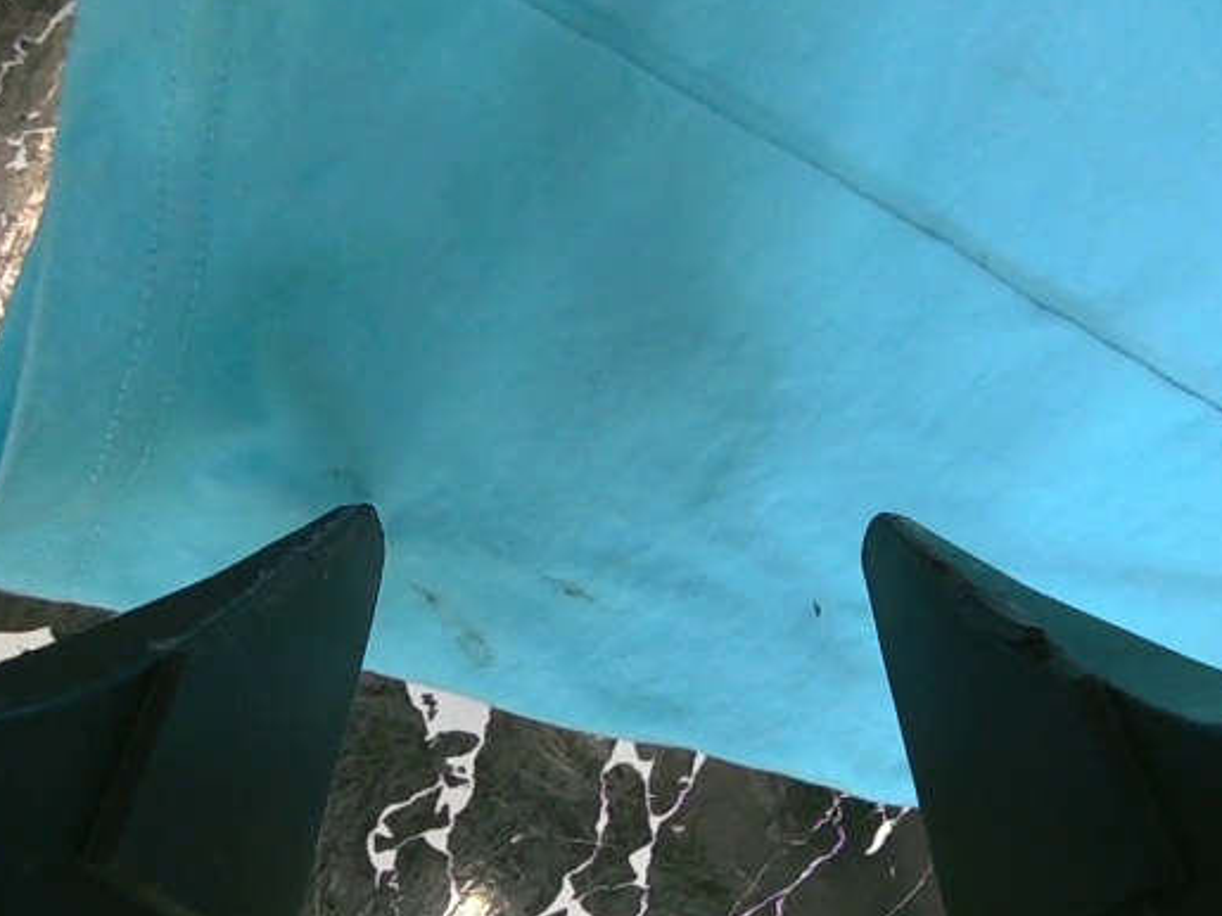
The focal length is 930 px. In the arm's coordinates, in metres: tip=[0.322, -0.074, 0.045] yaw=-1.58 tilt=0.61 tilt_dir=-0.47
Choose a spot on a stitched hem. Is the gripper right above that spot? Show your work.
Stitched hem: pixel (110, 314)
Where the gripper would land: (575, 465)
Gap right in the image ≈ -0.073 m
Gap up in the image ≈ 0.036 m
Image right, in the arm's axes = (cos(yaw), sin(yaw)) = (cos(-1.58), sin(-1.58)) = (-0.009, -1.000)
Image up, in the arm's axes = (-sin(yaw), cos(yaw)) = (1.000, -0.009)
Move = gap right · image right + gap up · image up = -0.073 · (-0.009, -1.000) + 0.036 · (1.000, -0.009) = (0.037, 0.073) m
Goal = tip + move = (0.322, -0.074) + (0.037, 0.073) = (0.359, -0.001) m
Length of the move = √(0.037² + 0.073²) = 0.082 m
Lined up (within 0.02 m)? 0.082 ≥ 0.02, so no
